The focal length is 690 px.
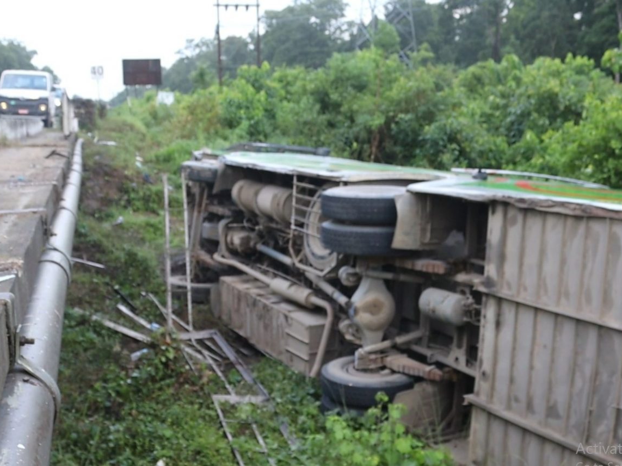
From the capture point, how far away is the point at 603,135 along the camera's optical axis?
8.07m

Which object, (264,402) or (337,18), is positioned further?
(337,18)

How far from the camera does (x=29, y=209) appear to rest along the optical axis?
16.7ft

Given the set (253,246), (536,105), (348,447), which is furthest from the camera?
(536,105)

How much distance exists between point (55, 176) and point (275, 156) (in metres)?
3.28

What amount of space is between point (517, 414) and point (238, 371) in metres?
3.67

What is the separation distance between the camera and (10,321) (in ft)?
8.77

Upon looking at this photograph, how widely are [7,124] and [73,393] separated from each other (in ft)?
34.9

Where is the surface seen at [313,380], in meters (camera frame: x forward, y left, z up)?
(7.39, -0.03, -1.58)

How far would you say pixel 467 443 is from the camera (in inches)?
239

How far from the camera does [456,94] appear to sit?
14841mm

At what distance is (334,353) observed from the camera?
25.1 ft

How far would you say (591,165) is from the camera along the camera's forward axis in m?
8.33

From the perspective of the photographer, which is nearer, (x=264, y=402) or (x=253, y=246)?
(x=264, y=402)

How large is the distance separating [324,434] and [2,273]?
3583 millimetres

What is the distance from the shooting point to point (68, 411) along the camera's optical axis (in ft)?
17.9

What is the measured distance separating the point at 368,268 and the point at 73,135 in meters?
12.7

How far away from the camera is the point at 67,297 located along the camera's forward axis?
8029mm

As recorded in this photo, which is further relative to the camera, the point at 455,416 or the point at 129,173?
the point at 129,173

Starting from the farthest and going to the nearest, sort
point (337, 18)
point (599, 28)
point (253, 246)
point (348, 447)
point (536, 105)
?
point (337, 18), point (599, 28), point (536, 105), point (253, 246), point (348, 447)

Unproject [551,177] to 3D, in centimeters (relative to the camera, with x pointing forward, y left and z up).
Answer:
(708, -243, 56)

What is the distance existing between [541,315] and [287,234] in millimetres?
4170

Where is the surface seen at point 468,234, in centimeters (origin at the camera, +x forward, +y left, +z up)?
(592, -134, -1)
